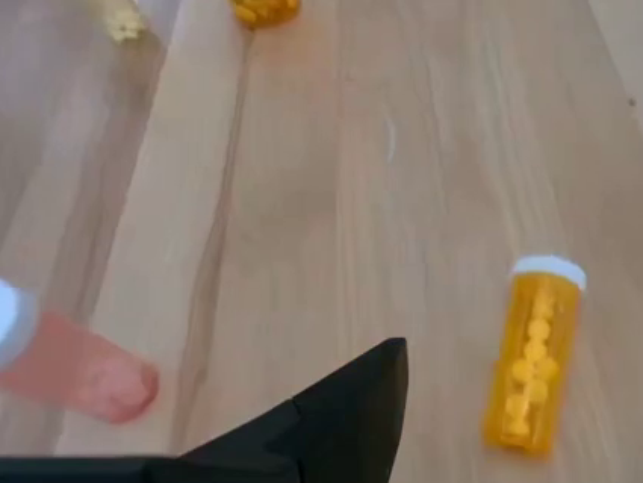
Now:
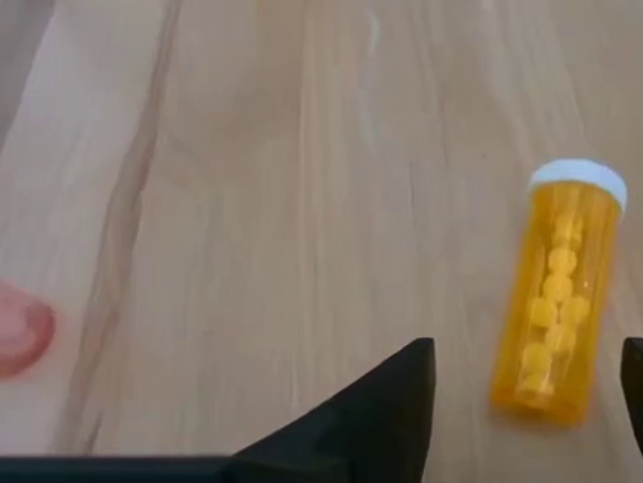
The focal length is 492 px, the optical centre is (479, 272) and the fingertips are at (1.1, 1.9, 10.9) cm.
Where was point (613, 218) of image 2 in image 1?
[576, 297]
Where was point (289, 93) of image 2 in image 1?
[328, 189]
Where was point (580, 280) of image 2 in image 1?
[551, 345]
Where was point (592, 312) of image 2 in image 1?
[560, 370]
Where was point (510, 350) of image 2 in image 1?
[497, 400]
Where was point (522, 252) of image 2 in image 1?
[508, 322]
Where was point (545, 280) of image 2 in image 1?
[525, 345]
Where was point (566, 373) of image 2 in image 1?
[540, 418]
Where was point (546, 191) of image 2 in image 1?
[524, 279]
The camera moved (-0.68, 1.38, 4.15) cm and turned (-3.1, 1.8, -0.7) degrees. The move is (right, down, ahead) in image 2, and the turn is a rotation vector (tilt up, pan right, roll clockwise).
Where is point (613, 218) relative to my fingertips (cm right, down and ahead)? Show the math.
In image 1: (576, 297)
Lens distortion: small
Corrected for the turn = (576, 297) rotated by (3.1, -1.8, 0.7) degrees = (560, 271)
Shift in x = 560 − 613 = -53 px
Pixels from centre = 560 − 479 = 81 px
Depth = (focal length × move right − pixels from centre × move ahead) ÷ shift = (492 × (-0.68) − 81 × 4.15) ÷ (-53) = (-334.56 − 336.15) ÷ (-53) = -670.71 ÷ (-53) = 12.7 cm
Right of the camera = (x − centre x) × depth ÷ focal length = (613 − 479) × 12.7 ÷ 492 = 3.5 cm
Down from the camera = (y − centre y) × depth ÷ focal length = (218 − 272) × 12.7 ÷ 492 = -1.4 cm
Offset = (right, down, depth) − fingertips = (3.5, -1.4, 12.7) − (1.1, 1.9, 10.9) = (2.4, -3.3, 1.8) cm
Would the fingertips close on that exact spot? no
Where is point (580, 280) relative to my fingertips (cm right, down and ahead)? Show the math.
In image 1: (551, 345)
Lens distortion: small
Corrected for the turn = (551, 345) rotated by (3.1, -1.8, 0.7) degrees = (534, 319)
Shift in x = 534 − 580 = -46 px
Pixels from centre = 534 − 479 = 55 px
Depth = (focal length × move right − pixels from centre × move ahead) ÷ shift = (492 × (-0.68) − 55 × 4.15) ÷ (-46) = (-334.56 − 228.25) ÷ (-46) = -562.81 ÷ (-46) = 12.2 cm
Right of the camera = (x − centre x) × depth ÷ focal length = (580 − 479) × 12.2 ÷ 492 = 2.5 cm
Down from the camera = (y − centre y) × depth ÷ focal length = (280 − 272) × 12.2 ÷ 492 = 0.2 cm
Offset = (right, down, depth) − fingertips = (2.5, 0.2, 12.2) − (1.1, 1.9, 10.9) = (1.4, -1.7, 1.3) cm
Would the fingertips close on that exact spot? no
